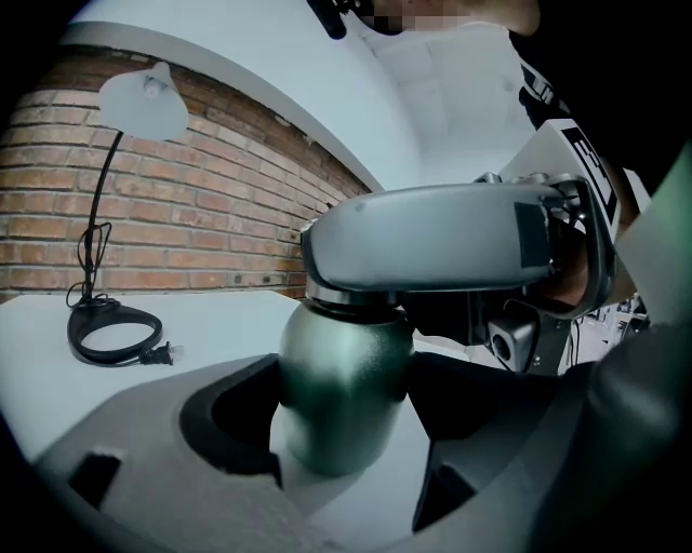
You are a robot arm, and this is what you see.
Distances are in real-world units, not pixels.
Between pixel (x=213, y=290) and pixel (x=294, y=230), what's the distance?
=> 38.6 cm
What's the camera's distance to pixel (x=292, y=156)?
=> 58.1 cm
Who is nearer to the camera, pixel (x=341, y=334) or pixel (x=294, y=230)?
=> Pixel (x=341, y=334)
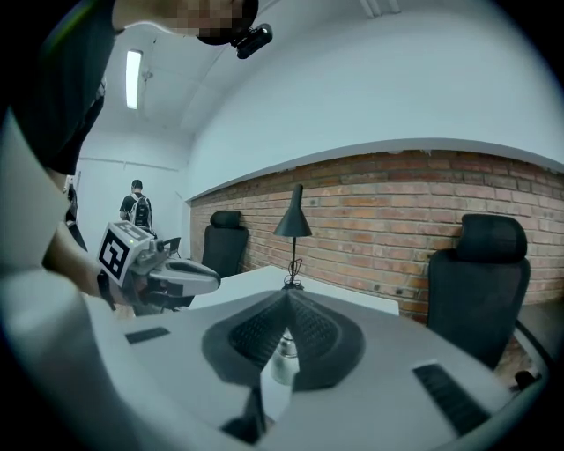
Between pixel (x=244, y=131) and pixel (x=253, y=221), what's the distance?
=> 83.6 cm
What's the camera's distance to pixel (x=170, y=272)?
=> 16.6 cm
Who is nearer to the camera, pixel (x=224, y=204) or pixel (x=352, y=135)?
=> Pixel (x=352, y=135)
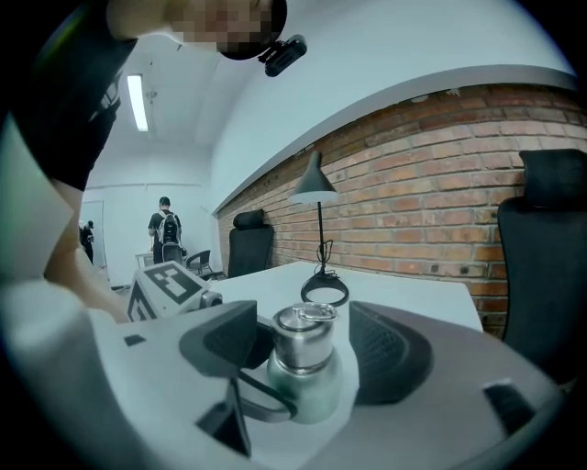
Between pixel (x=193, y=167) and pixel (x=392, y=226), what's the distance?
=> 405.4 cm
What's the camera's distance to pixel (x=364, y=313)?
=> 7.5 cm
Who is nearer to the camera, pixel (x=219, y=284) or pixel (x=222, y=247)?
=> Pixel (x=219, y=284)
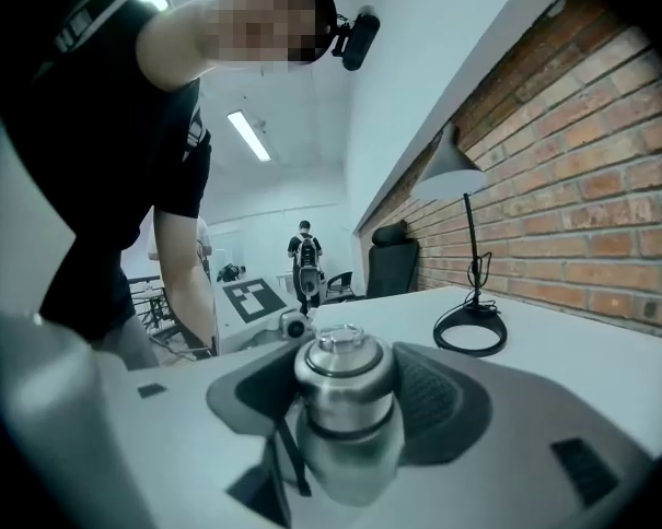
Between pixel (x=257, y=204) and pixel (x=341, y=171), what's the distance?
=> 218.0 cm
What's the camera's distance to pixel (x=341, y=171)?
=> 369.0 cm
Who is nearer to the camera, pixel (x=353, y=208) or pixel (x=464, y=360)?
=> Pixel (x=464, y=360)
